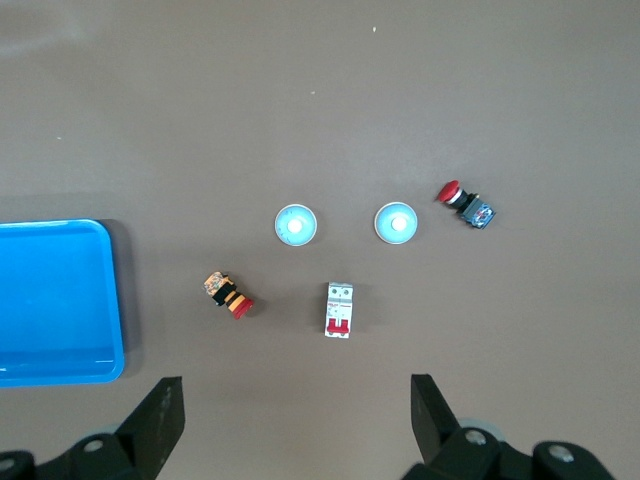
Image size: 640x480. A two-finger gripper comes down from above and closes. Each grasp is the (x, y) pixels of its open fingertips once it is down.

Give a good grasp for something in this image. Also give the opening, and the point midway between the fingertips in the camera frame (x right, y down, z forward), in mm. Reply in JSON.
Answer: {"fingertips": [[284, 200], [309, 248]], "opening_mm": 82, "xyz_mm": [-39, -26, 591]}

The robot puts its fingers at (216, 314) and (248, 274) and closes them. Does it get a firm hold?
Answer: Yes

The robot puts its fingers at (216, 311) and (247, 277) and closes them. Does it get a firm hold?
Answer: Yes

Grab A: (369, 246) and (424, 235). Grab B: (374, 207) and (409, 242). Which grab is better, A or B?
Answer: B

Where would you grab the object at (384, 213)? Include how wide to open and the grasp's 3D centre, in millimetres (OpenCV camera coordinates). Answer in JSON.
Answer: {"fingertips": [[384, 247], [404, 196]], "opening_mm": 82, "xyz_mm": [109, -29, 584]}

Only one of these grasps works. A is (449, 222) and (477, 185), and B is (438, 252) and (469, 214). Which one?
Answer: A

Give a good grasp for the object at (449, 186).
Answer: [[452, 219], [476, 188]]

